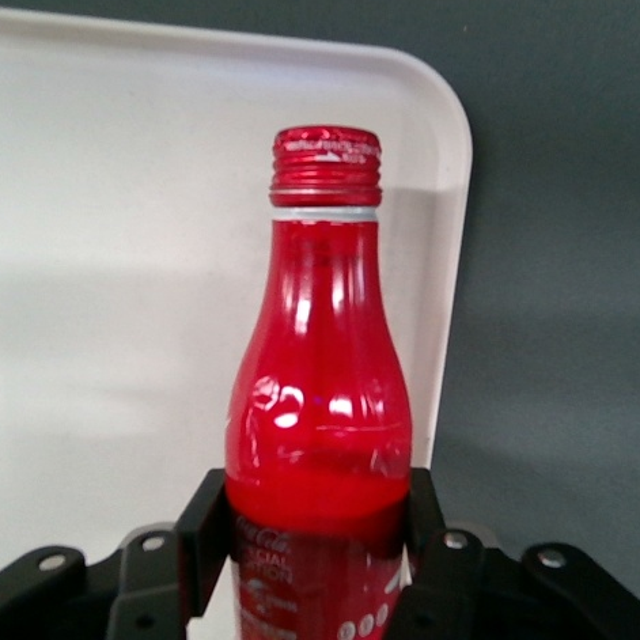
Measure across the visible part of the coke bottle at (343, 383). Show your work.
Actual size ≈ 4.1 cm
Edges: (235, 383), (404, 383)
Size in the image = 404 − 235 = 169 px
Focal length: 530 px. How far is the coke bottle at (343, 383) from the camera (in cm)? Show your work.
Distance = focal length × actual size ÷ size in the image = 530 × 4.1 ÷ 169 = 12.9 cm
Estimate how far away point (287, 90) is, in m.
0.192
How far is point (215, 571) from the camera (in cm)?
12.7
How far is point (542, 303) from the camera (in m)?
0.199
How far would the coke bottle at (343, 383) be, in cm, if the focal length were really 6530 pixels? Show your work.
Distance = focal length × actual size ÷ size in the image = 6530 × 4.1 ÷ 169 = 158.4 cm
